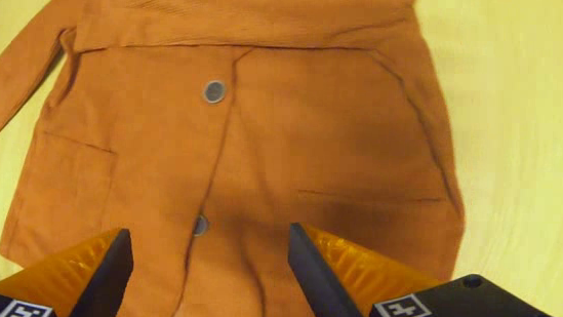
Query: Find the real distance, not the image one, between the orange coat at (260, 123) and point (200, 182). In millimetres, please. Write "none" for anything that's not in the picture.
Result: 75 millimetres
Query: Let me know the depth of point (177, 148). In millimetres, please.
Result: 280 millimetres
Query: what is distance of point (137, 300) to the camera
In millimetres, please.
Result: 271 millimetres
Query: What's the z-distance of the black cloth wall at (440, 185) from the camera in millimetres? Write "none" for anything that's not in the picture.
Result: none
